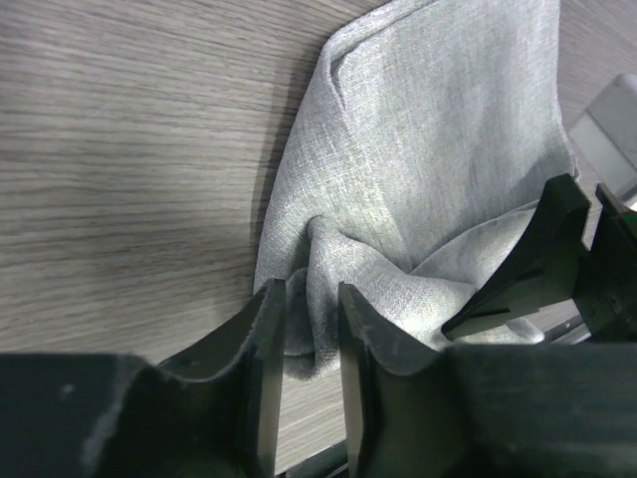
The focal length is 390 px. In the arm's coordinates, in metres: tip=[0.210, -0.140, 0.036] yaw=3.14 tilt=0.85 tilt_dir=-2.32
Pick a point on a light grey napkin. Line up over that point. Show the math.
Light grey napkin: at (428, 141)
Where the gripper would land: (287, 276)
Error right in the image ≈ 0.096 m
Error up in the image ≈ 0.051 m
Image right, in the arm's axes = (cos(yaw), sin(yaw)) = (cos(3.14), sin(3.14)) = (-1.000, 0.002)
Image up, in the arm's axes = (-sin(yaw), cos(yaw)) = (-0.002, -1.000)
Move = error right × image right + error up × image up = 0.096 × (-1.000, 0.002) + 0.051 × (-0.002, -1.000) = (-0.096, -0.051) m
Target = tip + move = (0.210, -0.140) + (-0.096, -0.051) = (0.114, -0.191) m
Length of the move = √((-0.096)² + (-0.051)²) = 0.109 m
Lined up to begin with (within 0.02 m)? 0.109 ≥ 0.02, so no
